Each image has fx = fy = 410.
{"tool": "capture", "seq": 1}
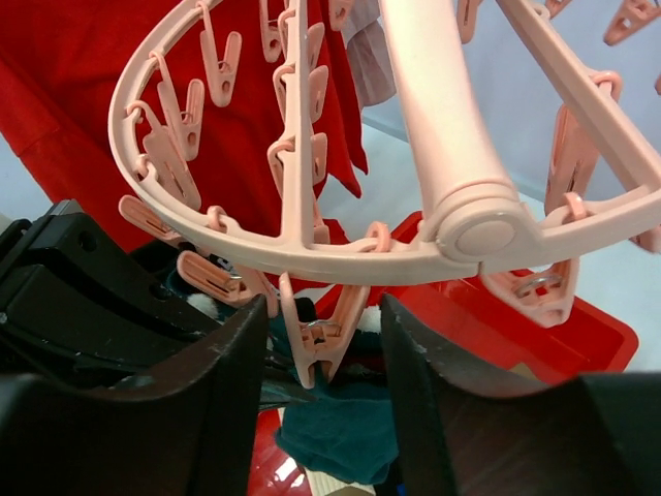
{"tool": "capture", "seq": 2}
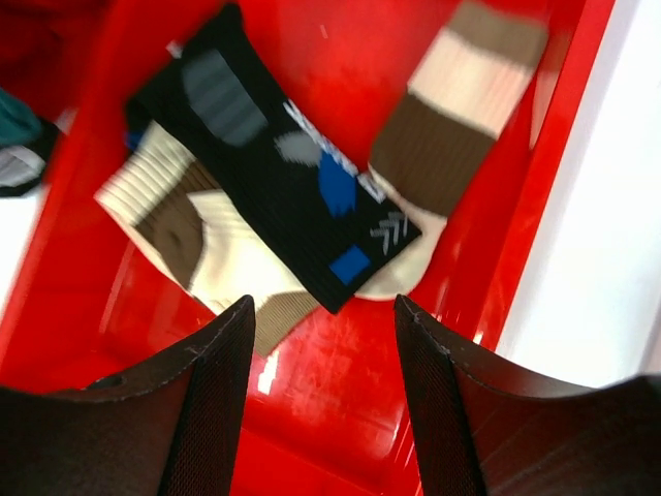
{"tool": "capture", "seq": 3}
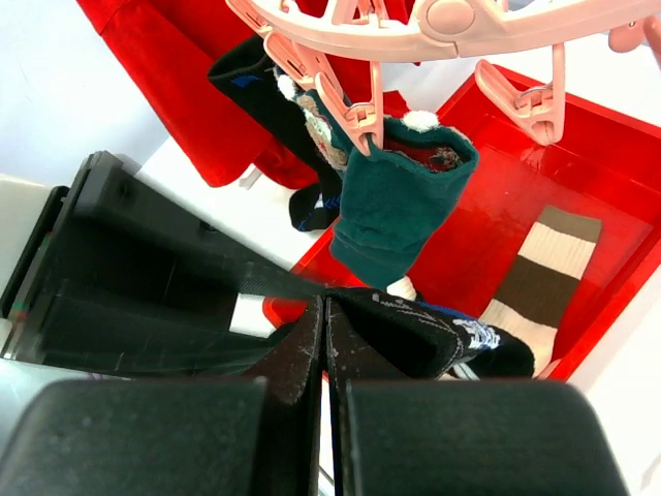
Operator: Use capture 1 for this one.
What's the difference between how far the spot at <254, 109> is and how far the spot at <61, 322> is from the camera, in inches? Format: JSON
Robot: {"estimate_in": 11.5}
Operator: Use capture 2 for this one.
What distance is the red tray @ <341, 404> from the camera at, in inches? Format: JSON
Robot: {"estimate_in": 11.2}
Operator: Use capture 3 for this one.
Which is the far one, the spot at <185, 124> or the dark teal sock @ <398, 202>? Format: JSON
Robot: {"estimate": "spot at <185, 124>"}
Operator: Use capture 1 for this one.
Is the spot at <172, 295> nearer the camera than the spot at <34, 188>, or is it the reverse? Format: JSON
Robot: {"estimate": "spot at <172, 295>"}
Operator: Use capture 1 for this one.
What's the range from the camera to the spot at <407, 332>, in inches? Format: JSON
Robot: {"estimate_in": 4.2}
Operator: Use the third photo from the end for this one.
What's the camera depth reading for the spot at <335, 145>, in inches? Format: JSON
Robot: {"estimate_in": 19.4}
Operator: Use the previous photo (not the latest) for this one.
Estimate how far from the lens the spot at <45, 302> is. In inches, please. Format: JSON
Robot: {"estimate_in": 10.9}
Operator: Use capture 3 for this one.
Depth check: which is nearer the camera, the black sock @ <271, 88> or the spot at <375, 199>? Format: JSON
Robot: {"estimate": "spot at <375, 199>"}
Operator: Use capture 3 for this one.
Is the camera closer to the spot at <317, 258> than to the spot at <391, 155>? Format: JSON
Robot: {"estimate": false}
